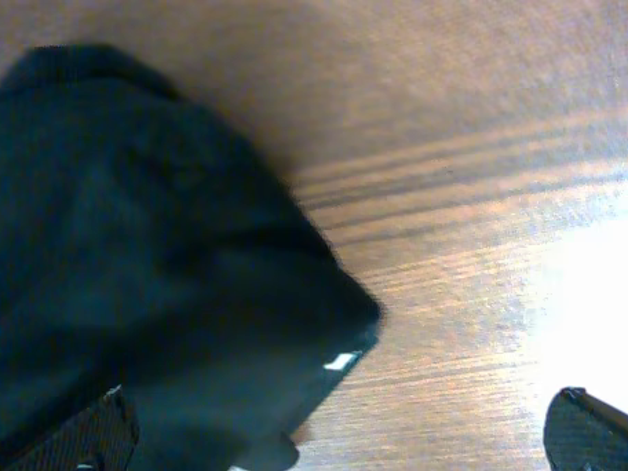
[request] What's the fingertip-to-target distance if the target is the black fabric near <127, 266>, in millimeters? No need to be exact. Answer in JSON.
[reply] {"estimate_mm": 94}
